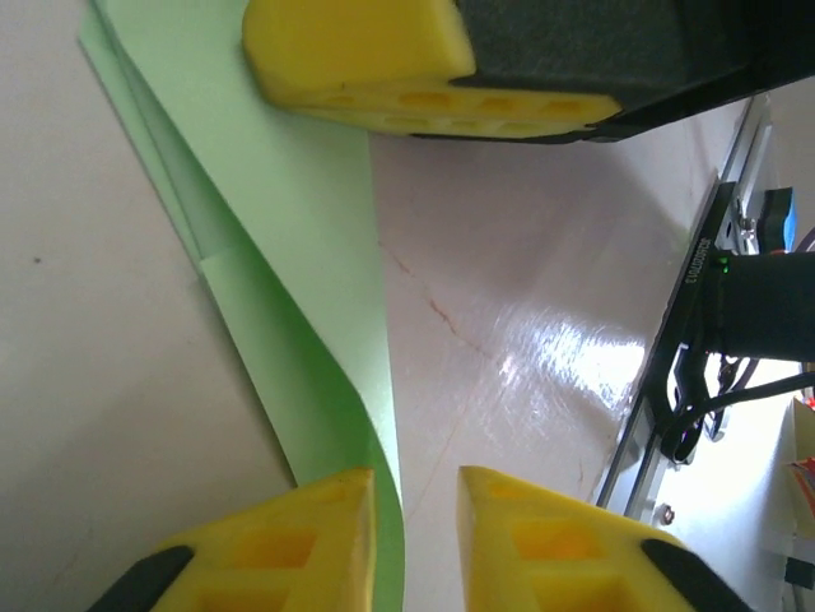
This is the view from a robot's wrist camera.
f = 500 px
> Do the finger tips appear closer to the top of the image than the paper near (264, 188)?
no
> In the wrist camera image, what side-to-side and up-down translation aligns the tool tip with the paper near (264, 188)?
0.029 m left, then 0.051 m up
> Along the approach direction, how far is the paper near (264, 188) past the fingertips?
approx. 0.026 m
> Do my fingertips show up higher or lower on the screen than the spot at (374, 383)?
lower
